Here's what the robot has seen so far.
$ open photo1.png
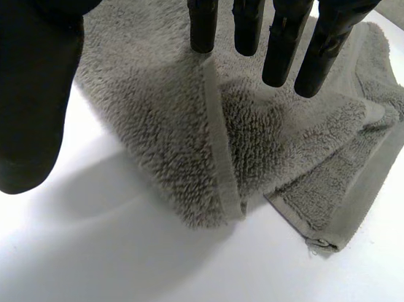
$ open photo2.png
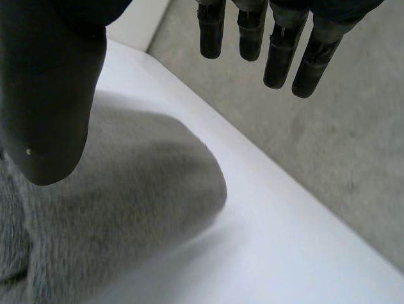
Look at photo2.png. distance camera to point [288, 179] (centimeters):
61.2
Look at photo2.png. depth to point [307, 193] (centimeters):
60.6
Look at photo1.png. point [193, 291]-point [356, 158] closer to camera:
point [193, 291]
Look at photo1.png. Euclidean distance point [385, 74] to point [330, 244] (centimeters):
27.9
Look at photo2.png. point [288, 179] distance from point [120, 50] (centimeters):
60.1
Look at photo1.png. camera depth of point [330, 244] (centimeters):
16.7
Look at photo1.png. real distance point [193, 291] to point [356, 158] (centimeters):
15.8
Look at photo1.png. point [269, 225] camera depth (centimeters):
16.1
